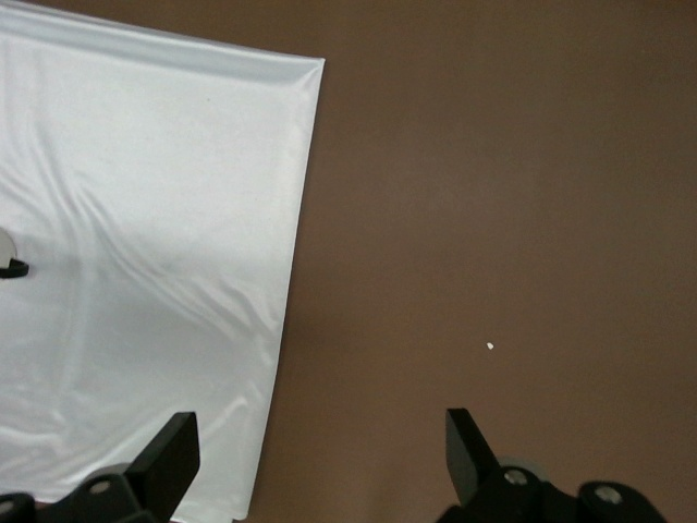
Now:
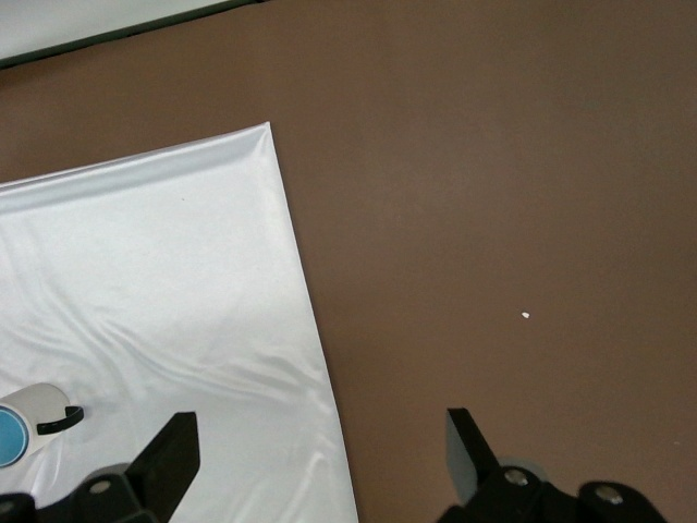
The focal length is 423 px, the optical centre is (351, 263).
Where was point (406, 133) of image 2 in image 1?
[452, 128]
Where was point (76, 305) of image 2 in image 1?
[58, 161]
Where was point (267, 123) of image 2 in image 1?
[322, 60]
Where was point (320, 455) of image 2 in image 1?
[244, 402]
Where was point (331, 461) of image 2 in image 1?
[252, 411]
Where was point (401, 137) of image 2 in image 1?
[445, 130]
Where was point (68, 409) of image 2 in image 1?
[13, 261]
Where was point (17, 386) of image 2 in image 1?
out of view
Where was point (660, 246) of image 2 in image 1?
[637, 332]
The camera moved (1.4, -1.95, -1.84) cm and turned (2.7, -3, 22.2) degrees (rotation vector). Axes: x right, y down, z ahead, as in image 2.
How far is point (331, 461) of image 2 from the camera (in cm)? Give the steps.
Same point in image 1: (252, 411)
Lens distortion: small
Without the rotation = (252, 411) rotated by (-2.7, 3, -22.2) degrees = (340, 455)
Shift in x = 340 - 331 = 9 px, too small to triangulate
Depth ≈ 62.8 cm
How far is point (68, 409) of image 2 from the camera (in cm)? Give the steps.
Same point in image 1: (13, 261)
Lens distortion: small
Without the rotation = (13, 261) rotated by (-2.7, 3, -22.2) degrees = (72, 400)
Shift in y = 400 - 409 = -9 px, too small to triangulate
Depth ≈ 60.9 cm
